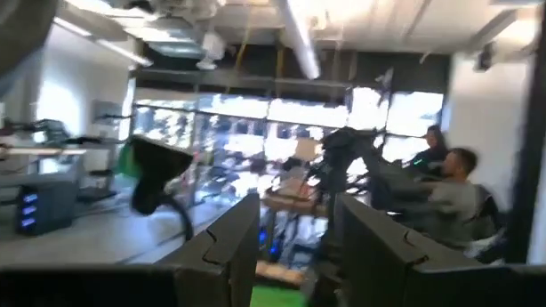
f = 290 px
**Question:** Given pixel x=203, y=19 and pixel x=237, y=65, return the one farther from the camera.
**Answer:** pixel x=237, y=65

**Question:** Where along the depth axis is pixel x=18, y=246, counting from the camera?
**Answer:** 2.52 m

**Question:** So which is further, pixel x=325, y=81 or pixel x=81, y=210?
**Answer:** pixel x=325, y=81

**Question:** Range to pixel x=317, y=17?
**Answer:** 3.45 m

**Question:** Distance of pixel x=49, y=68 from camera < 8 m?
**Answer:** yep

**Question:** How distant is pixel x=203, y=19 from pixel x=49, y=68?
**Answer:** 1.99 m

